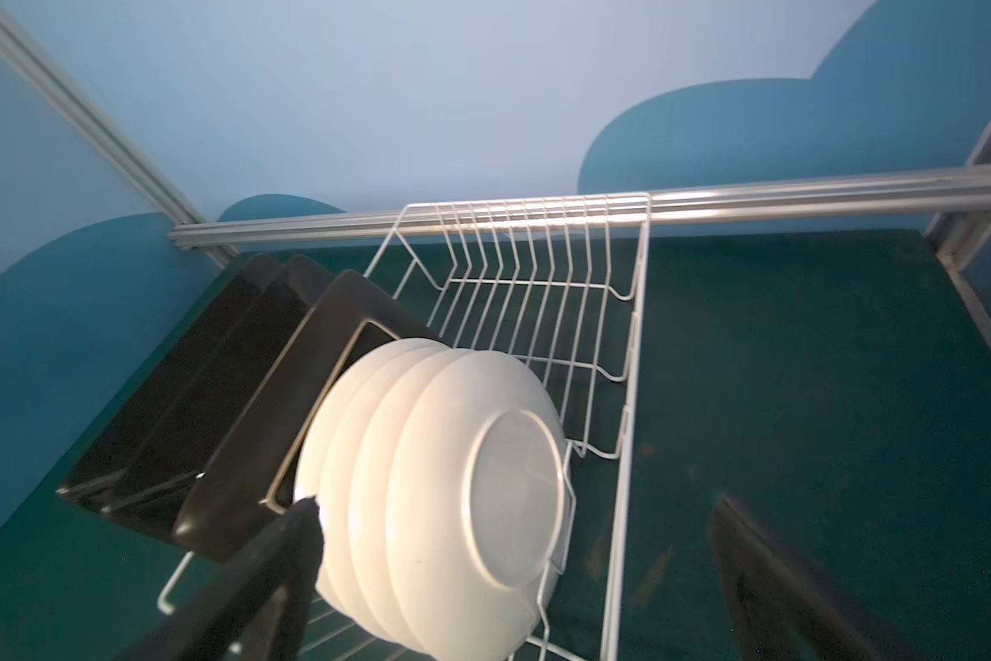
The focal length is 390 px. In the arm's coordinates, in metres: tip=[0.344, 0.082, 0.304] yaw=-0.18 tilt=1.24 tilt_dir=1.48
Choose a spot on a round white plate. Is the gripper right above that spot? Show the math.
Round white plate: pixel (475, 483)
Spot straight below the gripper: (598, 632)
Offset right in the picture ≈ -0.060 m
Offset up in the picture ≈ 0.063 m
Picture right, in the arm's axes = (cos(yaw), sin(yaw)) = (cos(-0.18), sin(-0.18)) = (0.984, -0.179)
Picture up, in the arm's axes = (-sin(yaw), cos(yaw)) = (0.179, 0.984)
Move = offset right · picture right + offset up · picture up = -0.060 · (0.984, -0.179) + 0.063 · (0.179, 0.984) = (-0.048, 0.073) m
New position = tip + move = (0.344, 0.082) + (-0.048, 0.073) = (0.296, 0.155) m
Distance to move = √((-0.048)² + 0.073²) = 0.087 m
Lined up (within 0.02 m)? 0.087 ≥ 0.02, so no
